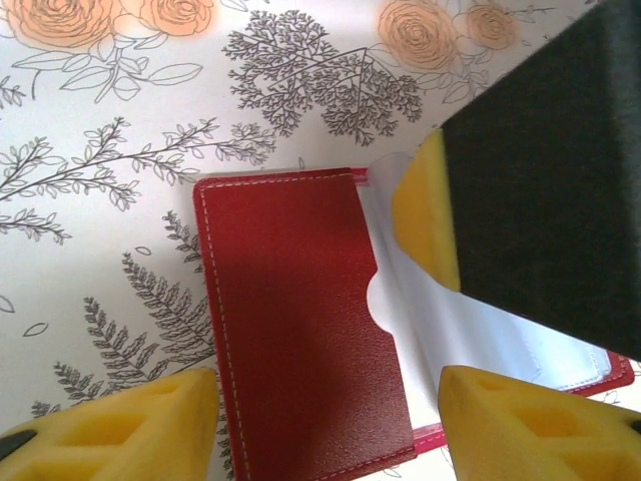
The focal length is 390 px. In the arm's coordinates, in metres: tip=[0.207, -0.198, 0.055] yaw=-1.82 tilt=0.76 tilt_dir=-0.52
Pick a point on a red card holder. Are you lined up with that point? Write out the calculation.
Red card holder: pixel (314, 396)
Where the gripper would land if lowered straight down: (305, 375)
Gap right in the picture ≈ 0.003 m
Gap up in the picture ≈ -0.007 m
Picture right, in the arm's axes = (cos(yaw), sin(yaw)) = (cos(-1.82), sin(-1.82)) = (-0.247, -0.969)
Picture up, in the arm's axes = (-sin(yaw), cos(yaw)) = (0.969, -0.247)
Move = gap right · picture right + gap up · picture up = 0.003 · (-0.247, -0.969) + (-0.007) · (0.969, -0.247) = (-0.008, -0.001) m
New position = tip + move = (0.207, -0.198) + (-0.008, -0.001) = (0.199, -0.199) m
Length of the move = √((-0.008)² + (-0.001)²) = 0.008 m
Lined up (within 0.02 m)? 0.008 < 0.02, so yes
